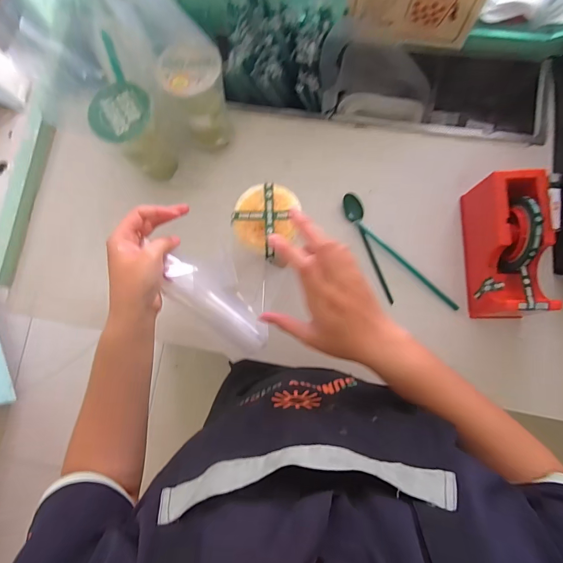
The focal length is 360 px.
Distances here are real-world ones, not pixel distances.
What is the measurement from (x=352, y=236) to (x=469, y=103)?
0.48 meters

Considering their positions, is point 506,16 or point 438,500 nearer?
point 438,500

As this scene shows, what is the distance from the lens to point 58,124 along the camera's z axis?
0.65 m

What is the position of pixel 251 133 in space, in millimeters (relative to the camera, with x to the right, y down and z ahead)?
(-56, -267, 654)

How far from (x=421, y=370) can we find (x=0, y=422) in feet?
5.69

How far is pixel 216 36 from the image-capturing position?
663 millimetres

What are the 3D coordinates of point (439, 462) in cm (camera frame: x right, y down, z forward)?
(11.8, 13.6, 26.8)

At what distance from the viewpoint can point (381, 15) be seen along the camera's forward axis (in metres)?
0.61

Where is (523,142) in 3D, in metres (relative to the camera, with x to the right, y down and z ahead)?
(0.403, -0.232, 0.623)

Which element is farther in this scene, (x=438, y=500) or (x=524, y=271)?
(x=524, y=271)

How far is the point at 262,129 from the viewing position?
65.7 cm

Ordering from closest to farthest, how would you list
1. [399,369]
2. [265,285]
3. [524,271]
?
[399,369] < [265,285] < [524,271]

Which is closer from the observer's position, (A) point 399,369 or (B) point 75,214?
(A) point 399,369

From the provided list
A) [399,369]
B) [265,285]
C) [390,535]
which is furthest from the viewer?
[265,285]

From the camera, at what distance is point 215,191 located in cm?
66.6

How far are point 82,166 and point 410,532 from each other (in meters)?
0.75

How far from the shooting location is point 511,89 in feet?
2.47

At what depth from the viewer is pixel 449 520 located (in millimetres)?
229

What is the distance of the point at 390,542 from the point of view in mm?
216

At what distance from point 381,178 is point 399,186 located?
0.03 meters

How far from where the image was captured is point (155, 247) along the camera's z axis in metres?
0.36

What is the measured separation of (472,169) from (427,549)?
56.8 centimetres

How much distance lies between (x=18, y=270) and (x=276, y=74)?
22.44 inches
